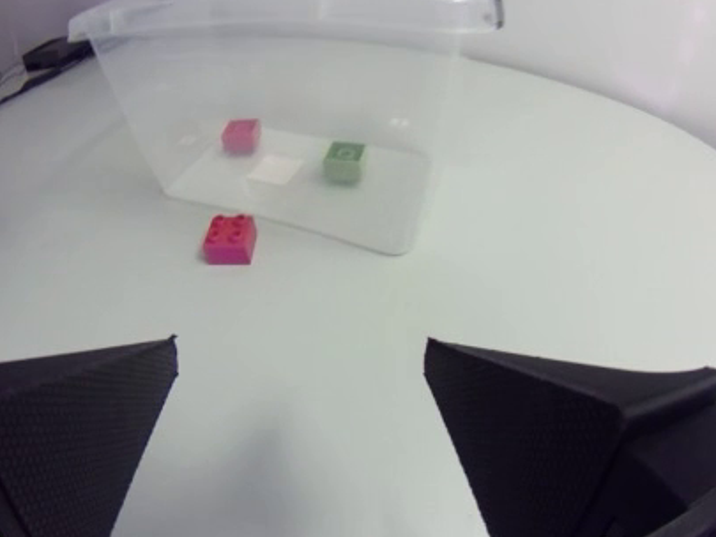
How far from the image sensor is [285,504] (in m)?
0.17

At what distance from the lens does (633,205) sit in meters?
0.33

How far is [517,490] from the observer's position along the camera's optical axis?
0.07 metres

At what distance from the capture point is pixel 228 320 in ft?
0.81

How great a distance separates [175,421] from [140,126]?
0.22m

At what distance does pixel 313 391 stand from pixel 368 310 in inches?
2.55

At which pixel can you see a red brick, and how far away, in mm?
[228, 239], 269 mm

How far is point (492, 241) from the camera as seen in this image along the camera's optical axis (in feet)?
0.98

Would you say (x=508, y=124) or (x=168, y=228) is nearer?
(x=168, y=228)

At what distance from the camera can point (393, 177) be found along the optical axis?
0.24 metres

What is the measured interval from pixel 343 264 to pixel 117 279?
0.17 m

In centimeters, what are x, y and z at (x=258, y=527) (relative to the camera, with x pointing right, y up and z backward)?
(-4.4, -12.9, -16.5)

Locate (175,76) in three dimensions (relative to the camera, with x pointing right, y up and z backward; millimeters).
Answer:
(-118, 127, -225)

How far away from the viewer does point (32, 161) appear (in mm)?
397

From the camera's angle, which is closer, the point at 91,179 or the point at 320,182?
the point at 320,182

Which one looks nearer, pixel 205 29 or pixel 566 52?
pixel 205 29

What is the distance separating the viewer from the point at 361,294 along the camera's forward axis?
26.4 centimetres

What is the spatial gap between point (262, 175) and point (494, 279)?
0.18 meters
